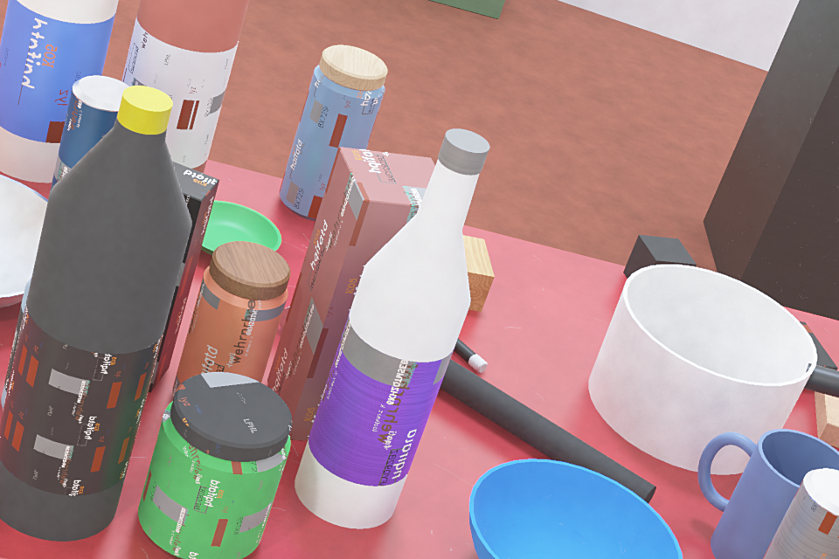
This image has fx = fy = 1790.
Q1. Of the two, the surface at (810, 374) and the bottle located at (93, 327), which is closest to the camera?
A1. the bottle located at (93, 327)

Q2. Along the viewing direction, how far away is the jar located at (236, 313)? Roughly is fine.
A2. about 1.3 meters

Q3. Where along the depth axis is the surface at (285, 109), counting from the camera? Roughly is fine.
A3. about 3.7 meters

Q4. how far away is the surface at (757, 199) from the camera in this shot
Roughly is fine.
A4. about 3.5 meters

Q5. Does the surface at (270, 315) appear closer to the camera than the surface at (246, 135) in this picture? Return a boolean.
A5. true

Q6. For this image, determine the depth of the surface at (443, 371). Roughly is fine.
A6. about 1.2 meters

